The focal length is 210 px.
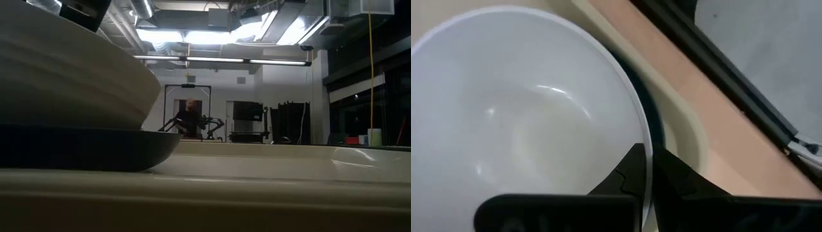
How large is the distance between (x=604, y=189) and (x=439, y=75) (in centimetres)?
12.2

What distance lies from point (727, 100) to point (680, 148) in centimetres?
7.6

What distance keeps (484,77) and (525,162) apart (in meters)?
0.06

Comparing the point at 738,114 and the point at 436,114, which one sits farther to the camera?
the point at 738,114

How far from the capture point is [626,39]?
0.19 meters

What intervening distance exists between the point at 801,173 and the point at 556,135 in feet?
0.86

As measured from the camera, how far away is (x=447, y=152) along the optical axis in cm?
13.4

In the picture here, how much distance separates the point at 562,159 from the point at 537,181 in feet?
0.08

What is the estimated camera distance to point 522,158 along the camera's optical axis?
15.2 centimetres

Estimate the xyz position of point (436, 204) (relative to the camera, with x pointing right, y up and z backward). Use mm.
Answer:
(-112, -53, -127)

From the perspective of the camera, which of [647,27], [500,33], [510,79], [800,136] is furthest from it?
[800,136]

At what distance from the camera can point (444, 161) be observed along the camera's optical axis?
13.3 cm

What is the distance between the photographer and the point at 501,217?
37 millimetres

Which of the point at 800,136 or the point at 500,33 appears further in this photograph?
the point at 800,136

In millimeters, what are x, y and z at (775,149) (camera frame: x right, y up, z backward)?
(169, -34, -220)

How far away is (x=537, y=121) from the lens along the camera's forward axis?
0.15 m

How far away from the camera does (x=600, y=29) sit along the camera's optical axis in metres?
0.17

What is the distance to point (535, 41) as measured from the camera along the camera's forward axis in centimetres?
11.5

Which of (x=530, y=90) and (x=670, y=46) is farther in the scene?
(x=670, y=46)

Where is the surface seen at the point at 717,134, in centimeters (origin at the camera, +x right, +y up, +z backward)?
(10.0, -1.6, -20.8)

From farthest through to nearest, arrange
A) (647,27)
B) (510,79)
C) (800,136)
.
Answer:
(800,136), (647,27), (510,79)

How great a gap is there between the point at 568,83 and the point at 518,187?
84 mm

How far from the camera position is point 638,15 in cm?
19.2
